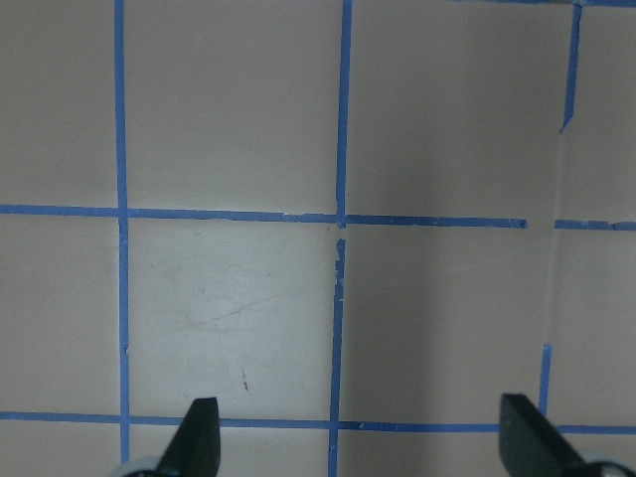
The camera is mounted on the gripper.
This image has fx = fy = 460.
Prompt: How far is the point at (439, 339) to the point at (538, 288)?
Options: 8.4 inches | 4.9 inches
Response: 4.9 inches

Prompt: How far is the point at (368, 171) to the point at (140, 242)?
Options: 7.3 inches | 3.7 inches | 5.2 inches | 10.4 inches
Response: 10.4 inches

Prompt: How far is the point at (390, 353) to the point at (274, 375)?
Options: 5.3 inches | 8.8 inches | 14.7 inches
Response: 5.3 inches

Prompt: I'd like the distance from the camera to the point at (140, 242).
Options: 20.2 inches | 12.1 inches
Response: 20.2 inches

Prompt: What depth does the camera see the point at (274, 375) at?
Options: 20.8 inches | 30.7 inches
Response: 20.8 inches

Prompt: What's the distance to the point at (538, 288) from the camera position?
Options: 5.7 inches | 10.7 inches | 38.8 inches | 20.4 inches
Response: 20.4 inches

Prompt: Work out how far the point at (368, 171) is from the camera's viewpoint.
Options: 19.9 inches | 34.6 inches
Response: 19.9 inches

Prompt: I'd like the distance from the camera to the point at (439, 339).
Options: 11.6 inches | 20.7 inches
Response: 20.7 inches

